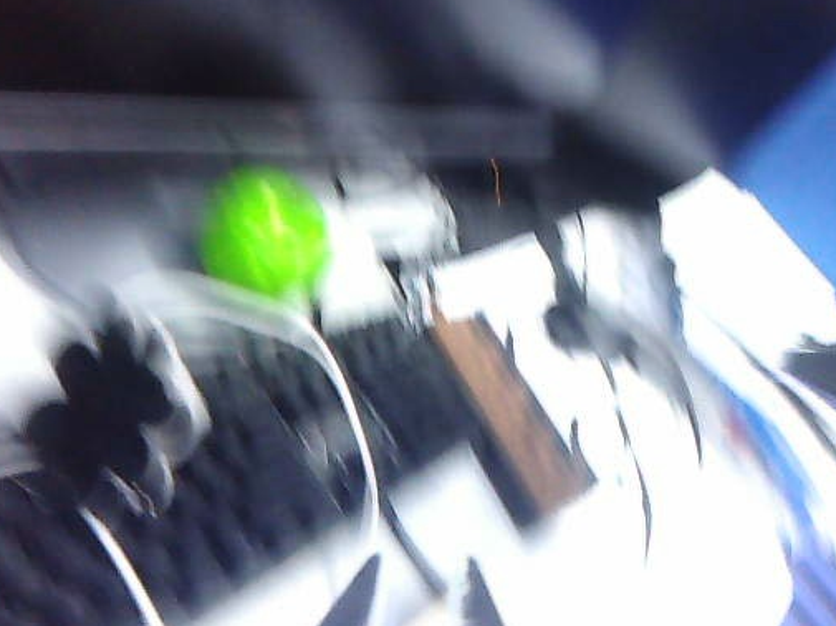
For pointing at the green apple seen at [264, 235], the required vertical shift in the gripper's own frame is down.
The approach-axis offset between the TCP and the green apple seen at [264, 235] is 36 cm.
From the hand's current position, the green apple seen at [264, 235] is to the left.
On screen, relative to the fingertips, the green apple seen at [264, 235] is higher.
